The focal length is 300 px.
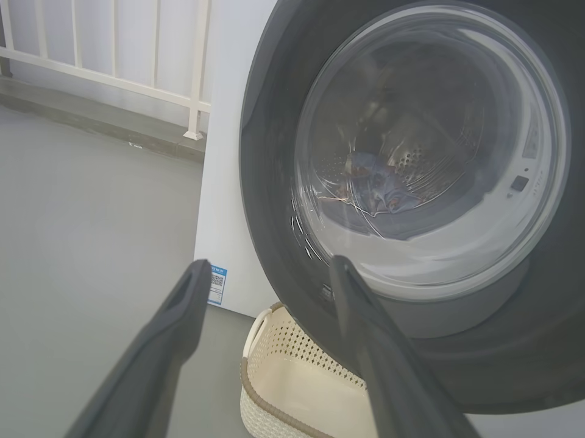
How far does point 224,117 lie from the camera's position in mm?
453

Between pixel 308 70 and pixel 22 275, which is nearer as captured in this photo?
pixel 308 70

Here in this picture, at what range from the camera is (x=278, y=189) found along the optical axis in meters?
0.470

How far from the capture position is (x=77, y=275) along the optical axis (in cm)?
65.3

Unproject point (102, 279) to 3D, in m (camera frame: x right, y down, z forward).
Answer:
(-0.441, 0.142, 0.663)

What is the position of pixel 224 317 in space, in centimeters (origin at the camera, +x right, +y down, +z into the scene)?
(-15.5, 22.5, 67.2)

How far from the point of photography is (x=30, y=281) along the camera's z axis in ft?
1.994

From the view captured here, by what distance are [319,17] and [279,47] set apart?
0.197 ft

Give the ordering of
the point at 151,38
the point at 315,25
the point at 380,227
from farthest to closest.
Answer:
1. the point at 151,38
2. the point at 380,227
3. the point at 315,25

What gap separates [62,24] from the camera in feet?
3.427

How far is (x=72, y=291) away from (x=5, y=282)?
138 mm

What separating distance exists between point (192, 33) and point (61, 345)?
1015 millimetres

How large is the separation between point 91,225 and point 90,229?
0.017 m

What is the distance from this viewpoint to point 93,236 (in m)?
0.767

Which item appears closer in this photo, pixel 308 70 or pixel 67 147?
pixel 308 70

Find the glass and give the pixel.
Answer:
(431, 152)

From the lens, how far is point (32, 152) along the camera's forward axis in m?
1.051

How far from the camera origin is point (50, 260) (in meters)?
0.667
